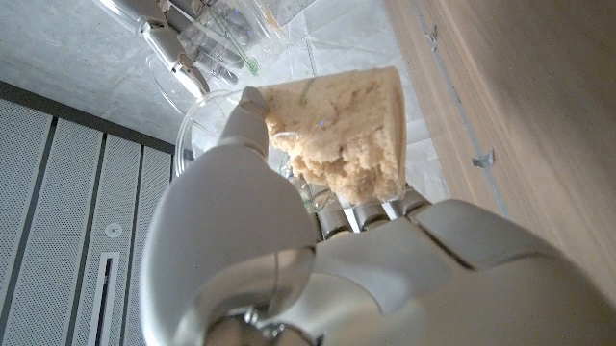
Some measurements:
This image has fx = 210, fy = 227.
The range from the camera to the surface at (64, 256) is 986 mm.
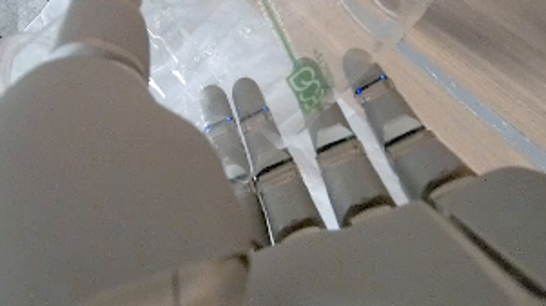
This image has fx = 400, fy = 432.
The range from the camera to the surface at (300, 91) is 121 mm.
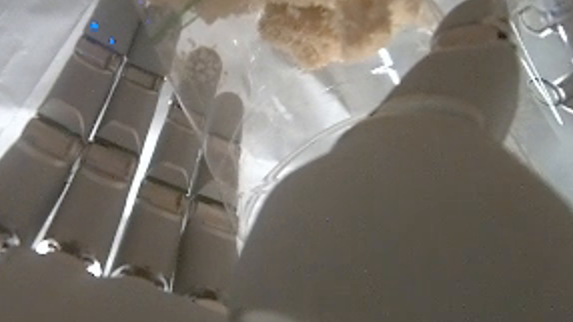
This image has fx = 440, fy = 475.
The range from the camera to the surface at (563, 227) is 68 mm.
